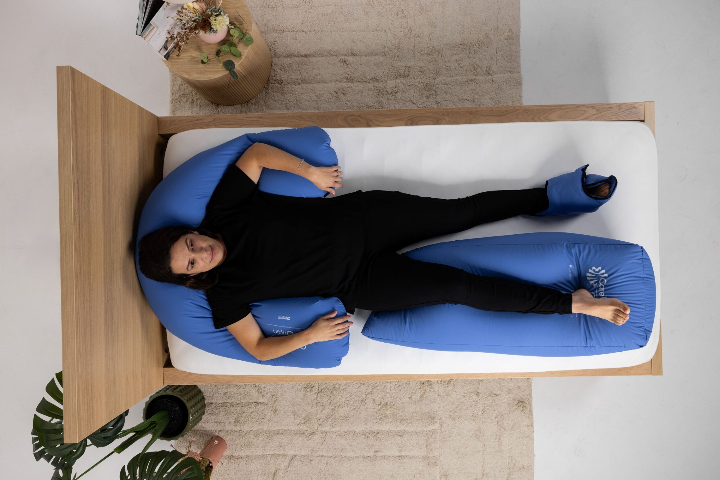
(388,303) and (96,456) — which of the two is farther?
(96,456)

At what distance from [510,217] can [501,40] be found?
1.10 m

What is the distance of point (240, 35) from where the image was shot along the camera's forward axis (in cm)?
173

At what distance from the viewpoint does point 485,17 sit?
6.86ft

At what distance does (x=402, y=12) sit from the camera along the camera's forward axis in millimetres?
2117

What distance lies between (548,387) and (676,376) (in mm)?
654

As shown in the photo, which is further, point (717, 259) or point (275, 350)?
point (717, 259)

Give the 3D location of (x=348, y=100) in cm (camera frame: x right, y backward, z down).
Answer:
(-6, -212, -76)

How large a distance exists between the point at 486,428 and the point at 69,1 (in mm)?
3303

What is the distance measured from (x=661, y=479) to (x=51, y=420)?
2.85 m

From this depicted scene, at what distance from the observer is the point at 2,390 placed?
2.07 meters

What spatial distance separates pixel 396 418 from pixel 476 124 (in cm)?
150

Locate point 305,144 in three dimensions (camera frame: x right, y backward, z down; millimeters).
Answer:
(-217, -1566, -383)

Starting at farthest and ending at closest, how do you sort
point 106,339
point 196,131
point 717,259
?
1. point 717,259
2. point 196,131
3. point 106,339

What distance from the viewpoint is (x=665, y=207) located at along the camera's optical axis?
2059 millimetres

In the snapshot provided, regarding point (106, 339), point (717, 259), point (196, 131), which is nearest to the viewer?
point (106, 339)

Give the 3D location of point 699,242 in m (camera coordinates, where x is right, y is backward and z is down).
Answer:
(1.77, -2.04, 0.01)

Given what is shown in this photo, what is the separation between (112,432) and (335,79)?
6.32ft

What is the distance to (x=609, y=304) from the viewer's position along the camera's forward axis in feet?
4.57

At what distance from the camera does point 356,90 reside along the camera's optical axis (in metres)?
2.12

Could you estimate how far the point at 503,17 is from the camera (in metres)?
2.09

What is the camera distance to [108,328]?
1396mm

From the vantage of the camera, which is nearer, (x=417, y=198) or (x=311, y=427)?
(x=417, y=198)
